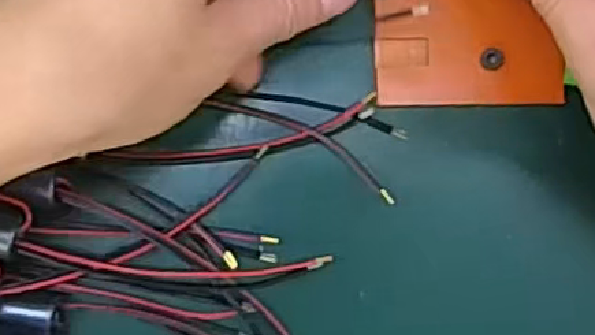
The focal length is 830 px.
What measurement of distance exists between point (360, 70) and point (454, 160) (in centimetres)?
5.3

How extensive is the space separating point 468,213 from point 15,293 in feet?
0.57

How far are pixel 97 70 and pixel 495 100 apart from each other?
16.4 centimetres

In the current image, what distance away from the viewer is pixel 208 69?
0.26m

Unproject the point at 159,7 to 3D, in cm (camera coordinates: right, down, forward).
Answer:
(-3.8, -4.5, 23.8)

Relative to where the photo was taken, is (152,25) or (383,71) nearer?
(152,25)

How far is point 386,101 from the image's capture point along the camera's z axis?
1.072 feet

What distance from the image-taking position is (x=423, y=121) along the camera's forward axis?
33.2cm

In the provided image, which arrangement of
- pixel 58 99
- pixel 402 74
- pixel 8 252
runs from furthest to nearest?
pixel 402 74, pixel 8 252, pixel 58 99

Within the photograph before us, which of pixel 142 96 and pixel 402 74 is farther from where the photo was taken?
pixel 402 74

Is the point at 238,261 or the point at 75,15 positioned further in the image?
the point at 238,261

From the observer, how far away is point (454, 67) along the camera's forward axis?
0.33 metres

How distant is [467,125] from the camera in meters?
0.33

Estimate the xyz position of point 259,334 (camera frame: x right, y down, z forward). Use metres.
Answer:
(-0.015, 0.066, 0.328)

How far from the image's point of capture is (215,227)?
1.085 feet

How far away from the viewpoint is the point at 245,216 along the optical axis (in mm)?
337

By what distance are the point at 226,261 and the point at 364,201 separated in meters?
0.06

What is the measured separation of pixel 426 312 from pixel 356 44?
0.11 meters

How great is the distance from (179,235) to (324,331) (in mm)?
70

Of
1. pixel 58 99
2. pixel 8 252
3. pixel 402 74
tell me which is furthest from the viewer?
pixel 402 74

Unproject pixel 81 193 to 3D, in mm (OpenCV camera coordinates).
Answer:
(-83, 10, 327)

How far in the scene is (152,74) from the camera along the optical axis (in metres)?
0.24

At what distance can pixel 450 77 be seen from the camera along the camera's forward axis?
0.33 metres
